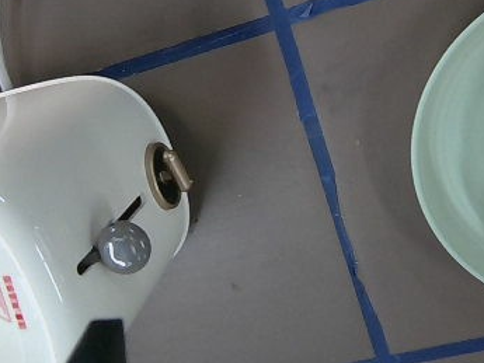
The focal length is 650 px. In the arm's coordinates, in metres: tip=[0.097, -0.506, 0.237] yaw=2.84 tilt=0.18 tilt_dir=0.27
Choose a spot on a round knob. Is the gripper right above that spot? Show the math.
Round knob: pixel (122, 244)
Where the gripper would land: (352, 114)
Offset right in the picture ≈ -0.095 m
Offset up in the picture ≈ -0.028 m
Picture right, in the arm's axes = (cos(yaw), sin(yaw)) = (cos(2.84), sin(2.84)) = (-0.955, 0.297)
Picture up, in the arm's axes = (-sin(yaw), cos(yaw)) = (-0.297, -0.955)
Move = offset right · picture right + offset up · picture up = -0.095 · (-0.955, 0.297) + (-0.028) · (-0.297, -0.955) = (0.099, -0.001) m
New position = tip + move = (0.097, -0.506) + (0.099, -0.001) = (0.196, -0.507) m
Distance to move = √(0.099² + (-0.001)²) = 0.099 m
Lined up (within 0.02 m)? 0.099 ≥ 0.02, so no
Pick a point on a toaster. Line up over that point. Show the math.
Toaster: pixel (38, 202)
Where the gripper would land: (352, 114)
Offset right in the picture ≈ -0.127 m
Offset up in the picture ≈ -0.007 m
Picture right, in the arm's axes = (cos(yaw), sin(yaw)) = (cos(2.84), sin(2.84)) = (-0.955, 0.297)
Picture up, in the arm's axes = (-sin(yaw), cos(yaw)) = (-0.297, -0.955)
Move = offset right · picture right + offset up · picture up = -0.127 · (-0.955, 0.297) + (-0.007) · (-0.297, -0.955) = (0.123, -0.031) m
New position = tip + move = (0.097, -0.506) + (0.123, -0.031) = (0.220, -0.537) m
Distance to move = √(0.123² + (-0.031)²) = 0.127 m
Lined up already (within 0.02 m)? 0.127 ≥ 0.02, so no
